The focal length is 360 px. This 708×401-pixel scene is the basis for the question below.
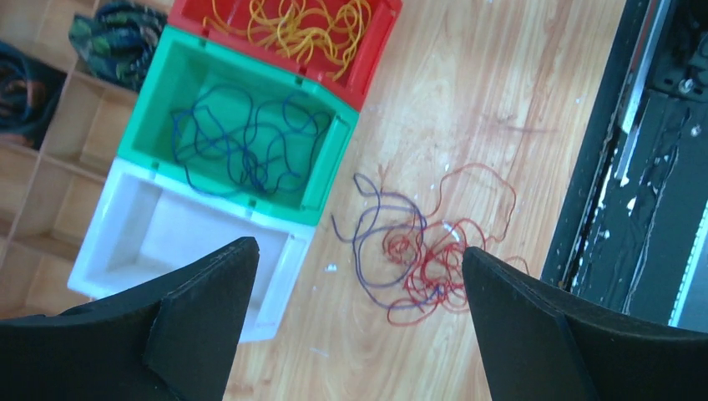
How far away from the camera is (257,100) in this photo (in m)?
0.38

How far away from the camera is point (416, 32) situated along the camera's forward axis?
0.39 meters

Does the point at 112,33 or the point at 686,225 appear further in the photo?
the point at 686,225

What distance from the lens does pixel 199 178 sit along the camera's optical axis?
303 millimetres

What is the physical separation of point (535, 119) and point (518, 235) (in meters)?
0.13

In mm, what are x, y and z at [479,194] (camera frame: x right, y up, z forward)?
(131, 11, 396)

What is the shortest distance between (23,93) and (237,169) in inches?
7.68

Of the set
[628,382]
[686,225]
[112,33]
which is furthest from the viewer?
[686,225]

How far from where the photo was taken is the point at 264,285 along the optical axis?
1.261ft

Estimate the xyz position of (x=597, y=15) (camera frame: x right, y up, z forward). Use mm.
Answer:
(263, 209, 395)

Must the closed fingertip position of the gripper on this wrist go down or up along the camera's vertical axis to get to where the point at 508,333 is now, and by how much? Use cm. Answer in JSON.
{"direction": "down", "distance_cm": 1.8}

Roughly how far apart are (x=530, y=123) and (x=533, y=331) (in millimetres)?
362

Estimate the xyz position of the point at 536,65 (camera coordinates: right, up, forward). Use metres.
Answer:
(0.194, 0.153, 0.394)

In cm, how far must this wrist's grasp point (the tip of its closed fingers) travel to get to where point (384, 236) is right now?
24.6

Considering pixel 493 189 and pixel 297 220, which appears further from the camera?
pixel 493 189

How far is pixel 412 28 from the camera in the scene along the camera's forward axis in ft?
1.28

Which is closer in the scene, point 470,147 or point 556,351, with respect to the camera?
point 556,351

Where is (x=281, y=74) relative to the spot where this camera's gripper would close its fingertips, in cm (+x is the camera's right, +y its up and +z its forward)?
(-6.7, 13.0, 15.9)

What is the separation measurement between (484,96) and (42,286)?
1.691 feet

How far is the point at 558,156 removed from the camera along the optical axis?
398 mm

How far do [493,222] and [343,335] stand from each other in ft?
0.68

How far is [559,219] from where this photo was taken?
40.0 centimetres

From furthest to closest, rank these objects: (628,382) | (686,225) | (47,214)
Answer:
(686,225)
(47,214)
(628,382)

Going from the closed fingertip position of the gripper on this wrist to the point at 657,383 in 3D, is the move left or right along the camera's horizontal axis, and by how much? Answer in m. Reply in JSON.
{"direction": "right", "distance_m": 0.046}

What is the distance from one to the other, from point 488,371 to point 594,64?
412 mm

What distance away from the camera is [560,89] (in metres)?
0.40

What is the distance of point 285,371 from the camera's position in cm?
39.4
